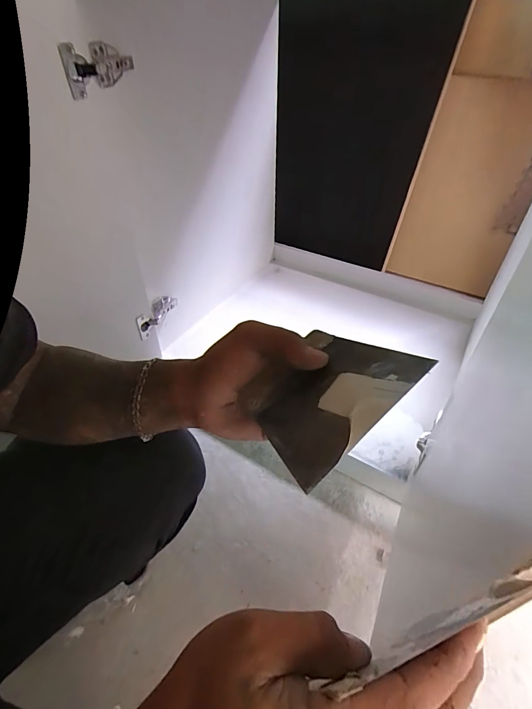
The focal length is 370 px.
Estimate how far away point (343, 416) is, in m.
0.248
